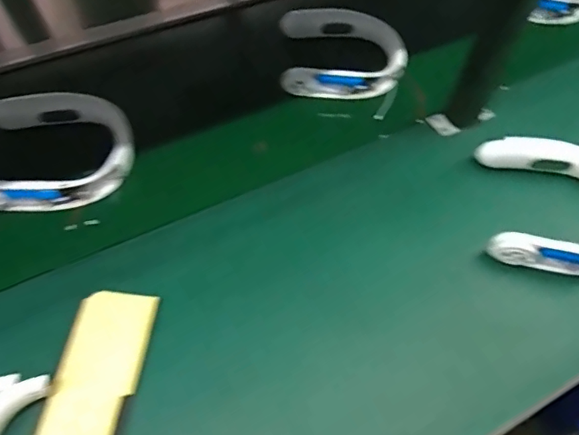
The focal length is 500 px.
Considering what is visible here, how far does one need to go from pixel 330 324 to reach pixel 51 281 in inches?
16.30

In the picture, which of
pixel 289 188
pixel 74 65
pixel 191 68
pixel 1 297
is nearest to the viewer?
pixel 1 297

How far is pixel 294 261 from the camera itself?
0.778 m

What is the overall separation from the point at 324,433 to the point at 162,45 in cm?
75.9

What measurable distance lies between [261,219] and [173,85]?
1.913ft

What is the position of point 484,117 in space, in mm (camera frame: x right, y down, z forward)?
(311, -162, 799)

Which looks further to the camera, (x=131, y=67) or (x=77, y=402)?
(x=131, y=67)

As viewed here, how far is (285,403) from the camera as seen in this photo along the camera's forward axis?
0.806 metres

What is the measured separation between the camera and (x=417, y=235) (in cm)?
78.1

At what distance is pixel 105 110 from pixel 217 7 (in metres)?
0.341

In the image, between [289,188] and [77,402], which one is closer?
[77,402]

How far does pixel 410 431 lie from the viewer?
801 millimetres

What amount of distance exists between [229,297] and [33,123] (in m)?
0.397

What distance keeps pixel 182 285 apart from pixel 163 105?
619 millimetres

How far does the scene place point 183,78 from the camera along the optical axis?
1150 millimetres

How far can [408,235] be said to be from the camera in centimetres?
78.3

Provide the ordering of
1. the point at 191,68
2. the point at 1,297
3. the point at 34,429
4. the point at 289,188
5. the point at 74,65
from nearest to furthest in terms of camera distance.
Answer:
1. the point at 34,429
2. the point at 1,297
3. the point at 289,188
4. the point at 74,65
5. the point at 191,68

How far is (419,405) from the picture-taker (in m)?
0.808

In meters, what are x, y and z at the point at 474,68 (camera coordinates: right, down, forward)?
(0.270, -0.220, 0.723)

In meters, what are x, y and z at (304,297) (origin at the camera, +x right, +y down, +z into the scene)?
(0.022, 0.120, 0.797)

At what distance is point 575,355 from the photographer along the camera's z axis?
2.497 feet

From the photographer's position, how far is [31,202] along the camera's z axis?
2.167 feet

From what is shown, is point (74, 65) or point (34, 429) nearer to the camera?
point (34, 429)
